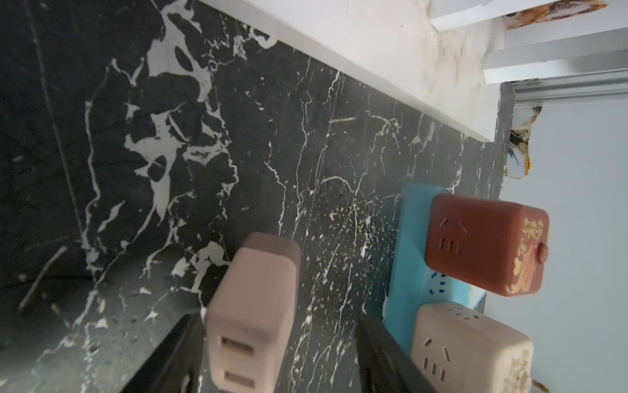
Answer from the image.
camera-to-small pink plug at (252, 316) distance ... 88 millimeters.
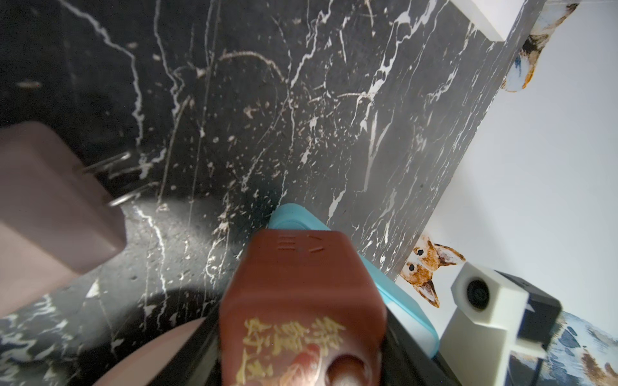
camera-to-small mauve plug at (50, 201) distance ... 58 millimeters.
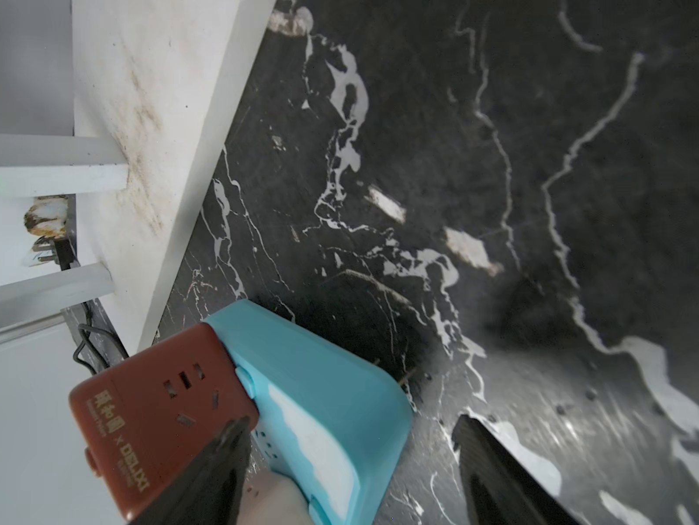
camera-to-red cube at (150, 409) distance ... 122 millimeters.
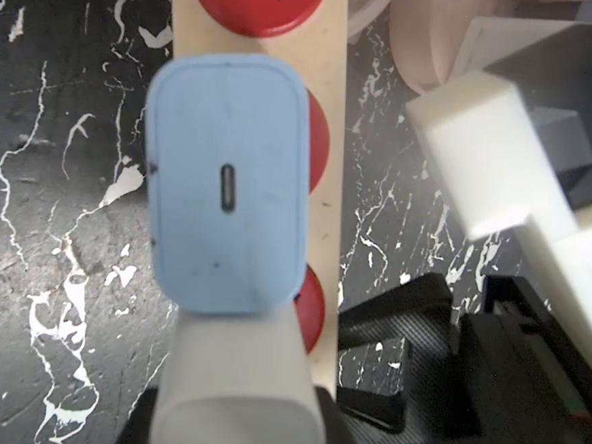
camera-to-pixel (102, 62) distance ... 171 millimeters.
